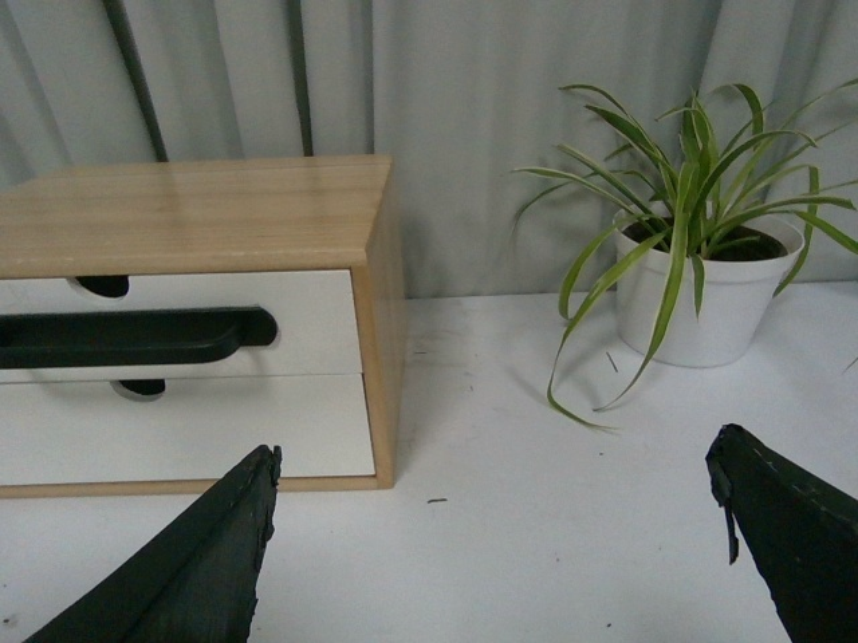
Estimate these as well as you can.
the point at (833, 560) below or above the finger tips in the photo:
below
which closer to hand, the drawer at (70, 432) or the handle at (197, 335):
the handle
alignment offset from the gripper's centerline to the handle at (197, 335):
left by 6.0 inches, then down by 3.9 inches
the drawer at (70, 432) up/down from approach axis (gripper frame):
down by 7.8 inches
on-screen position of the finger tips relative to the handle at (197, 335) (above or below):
below
